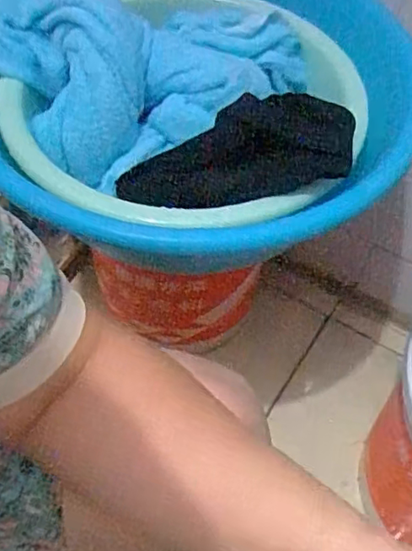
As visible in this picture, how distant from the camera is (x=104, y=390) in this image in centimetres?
33.5

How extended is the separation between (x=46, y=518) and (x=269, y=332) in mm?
693

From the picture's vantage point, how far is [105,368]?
341 mm

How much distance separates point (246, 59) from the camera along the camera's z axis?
58.3cm

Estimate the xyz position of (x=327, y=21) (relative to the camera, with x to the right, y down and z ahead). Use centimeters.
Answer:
(14.0, -29.3, 66.3)

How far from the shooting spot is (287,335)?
3.401 ft

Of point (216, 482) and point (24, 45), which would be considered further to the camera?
point (24, 45)

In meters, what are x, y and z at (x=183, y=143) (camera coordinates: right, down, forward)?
(-0.022, -0.126, 0.549)

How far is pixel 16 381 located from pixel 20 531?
13.2 cm

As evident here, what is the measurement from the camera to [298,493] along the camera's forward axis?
0.307 meters

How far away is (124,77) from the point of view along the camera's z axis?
53.8cm

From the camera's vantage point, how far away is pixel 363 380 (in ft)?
3.239

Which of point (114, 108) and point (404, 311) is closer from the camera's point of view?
point (114, 108)

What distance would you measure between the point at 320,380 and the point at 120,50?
684 millimetres

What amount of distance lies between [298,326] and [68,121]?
1.989ft

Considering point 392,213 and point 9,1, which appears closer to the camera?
point 9,1

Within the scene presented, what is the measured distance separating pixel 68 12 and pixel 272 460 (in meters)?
0.434

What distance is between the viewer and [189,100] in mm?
563

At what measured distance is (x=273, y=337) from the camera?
104.4 centimetres

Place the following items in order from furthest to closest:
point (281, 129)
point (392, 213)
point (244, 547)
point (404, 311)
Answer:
1. point (404, 311)
2. point (392, 213)
3. point (281, 129)
4. point (244, 547)

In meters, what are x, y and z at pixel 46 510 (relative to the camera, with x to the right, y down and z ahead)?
(-0.105, 0.154, 0.390)

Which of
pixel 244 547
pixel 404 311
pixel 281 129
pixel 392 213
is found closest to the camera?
pixel 244 547
